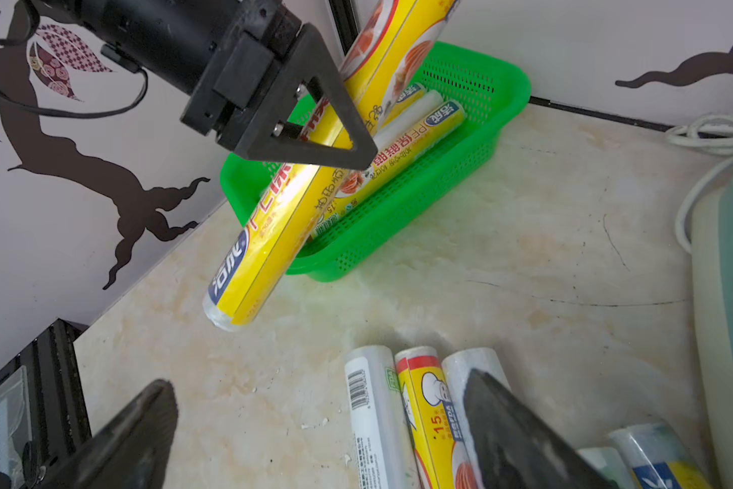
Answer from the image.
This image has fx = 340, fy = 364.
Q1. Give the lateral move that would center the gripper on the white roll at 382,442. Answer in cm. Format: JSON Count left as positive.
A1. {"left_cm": -4.9}

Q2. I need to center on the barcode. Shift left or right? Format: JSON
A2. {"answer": "right"}

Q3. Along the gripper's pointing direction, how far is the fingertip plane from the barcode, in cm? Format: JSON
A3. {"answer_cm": 14.3}

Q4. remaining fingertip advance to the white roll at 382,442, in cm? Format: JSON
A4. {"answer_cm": 9.7}

